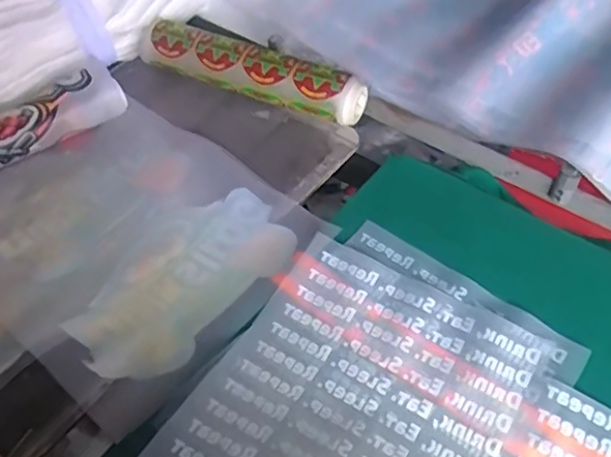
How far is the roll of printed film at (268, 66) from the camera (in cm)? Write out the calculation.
Endpoints: (143, 36), (365, 106)
True span ≈ 33.1 cm
Apparent span = √((365 − 143)² + (106 − 36)²) = 233 px
Focal length ≈ 590 px
Distance = focal length × true span / apparent span = 590 × 33.1 / 233 = 83.8 cm
